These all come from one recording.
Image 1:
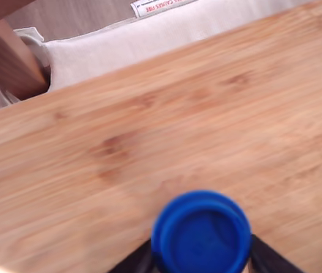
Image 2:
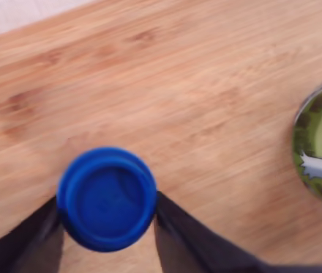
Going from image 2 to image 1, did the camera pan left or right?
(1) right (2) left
2
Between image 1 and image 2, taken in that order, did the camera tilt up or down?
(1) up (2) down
2
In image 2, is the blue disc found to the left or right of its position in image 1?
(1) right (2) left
2
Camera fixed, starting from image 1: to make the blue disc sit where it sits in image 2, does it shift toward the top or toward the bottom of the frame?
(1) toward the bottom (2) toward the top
2
